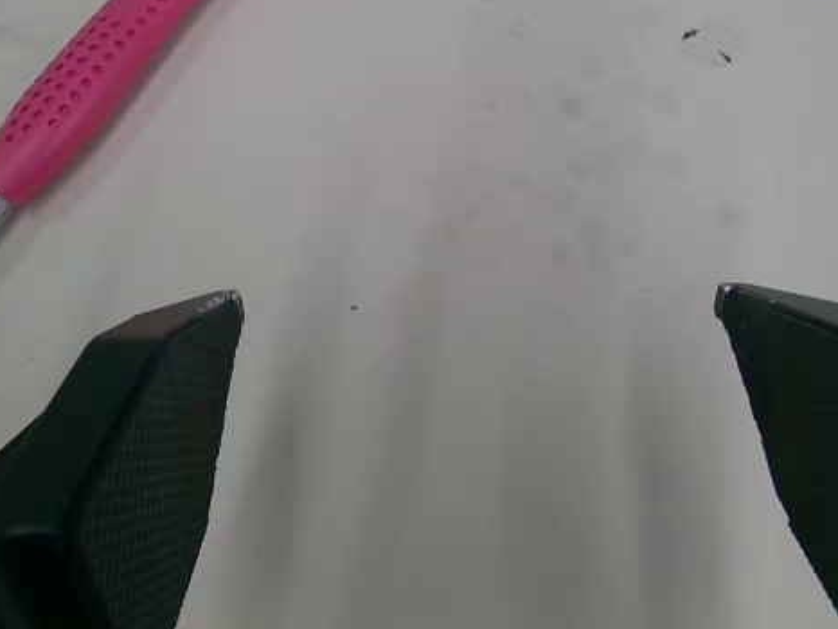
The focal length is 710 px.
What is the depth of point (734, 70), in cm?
19.5
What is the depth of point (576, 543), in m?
0.143
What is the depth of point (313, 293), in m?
0.171
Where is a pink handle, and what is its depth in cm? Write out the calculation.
Location: (58, 115)
Edges: (79, 32), (136, 79)
Apparent size = sqrt((136 - 79)^2 + (79 - 32)^2) = 74 px
Real size ≈ 2.0 cm
Depth = focal length * real size / apparent size = 710 * 2.0 / 74 = 19.2 cm
